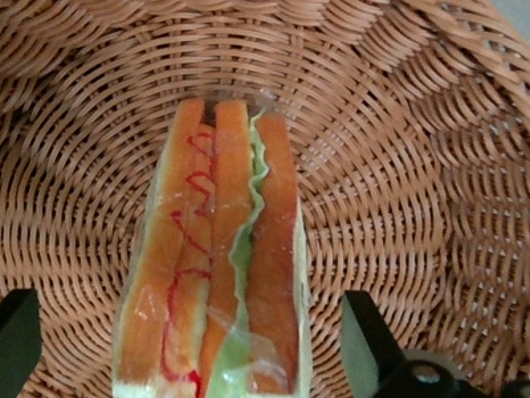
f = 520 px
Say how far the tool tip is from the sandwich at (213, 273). 0.027 m.
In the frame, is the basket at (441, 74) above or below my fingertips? Above.
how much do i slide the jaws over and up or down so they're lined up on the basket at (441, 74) Right by 0.093 m / up by 0.069 m.
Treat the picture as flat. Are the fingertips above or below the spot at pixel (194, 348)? Above.
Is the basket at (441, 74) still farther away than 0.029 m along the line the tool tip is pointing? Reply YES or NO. YES.
